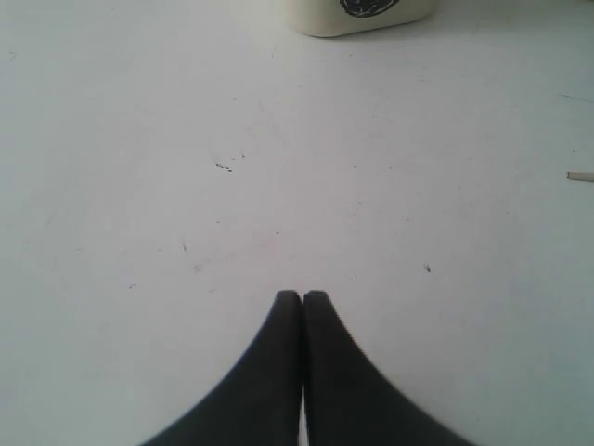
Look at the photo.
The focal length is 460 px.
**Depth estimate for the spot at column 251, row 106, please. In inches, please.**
14.1 in.

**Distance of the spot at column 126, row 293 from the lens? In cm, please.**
24.5 cm.

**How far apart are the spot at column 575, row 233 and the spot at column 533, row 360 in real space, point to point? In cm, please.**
9.0 cm.

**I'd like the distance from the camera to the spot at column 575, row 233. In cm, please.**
26.5 cm.

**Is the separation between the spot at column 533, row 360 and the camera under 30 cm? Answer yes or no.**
Yes.

